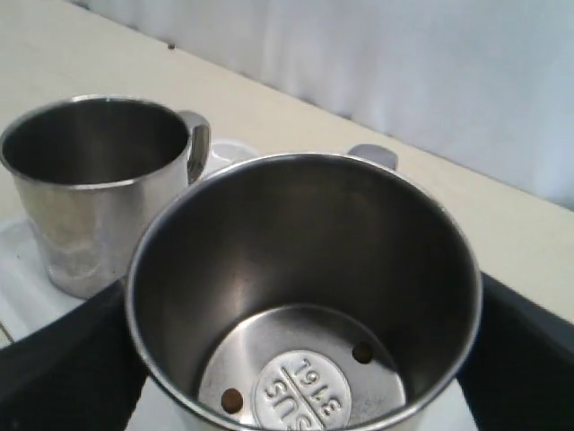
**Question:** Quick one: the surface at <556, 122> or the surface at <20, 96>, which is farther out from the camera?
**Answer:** I think the surface at <20, 96>.

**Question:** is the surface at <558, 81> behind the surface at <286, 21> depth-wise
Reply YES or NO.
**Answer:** NO

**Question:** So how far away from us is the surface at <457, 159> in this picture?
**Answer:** I'd say 412 millimeters.

